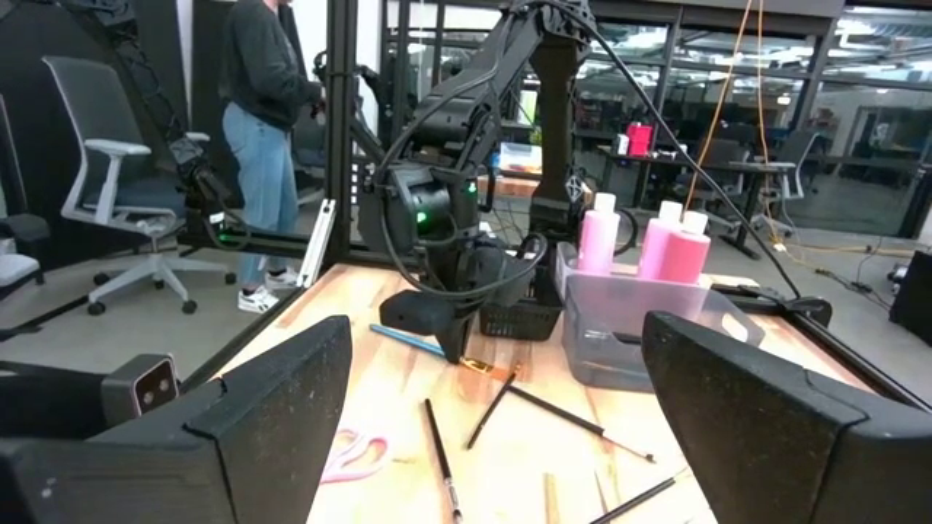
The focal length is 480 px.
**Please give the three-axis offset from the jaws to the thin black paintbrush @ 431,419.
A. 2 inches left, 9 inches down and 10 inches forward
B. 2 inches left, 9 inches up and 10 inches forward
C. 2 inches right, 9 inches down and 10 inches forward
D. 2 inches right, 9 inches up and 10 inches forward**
A. 2 inches left, 9 inches down and 10 inches forward

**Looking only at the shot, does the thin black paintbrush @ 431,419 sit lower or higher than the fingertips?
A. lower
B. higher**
A. lower

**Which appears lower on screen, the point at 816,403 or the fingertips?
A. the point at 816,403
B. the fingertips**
A. the point at 816,403

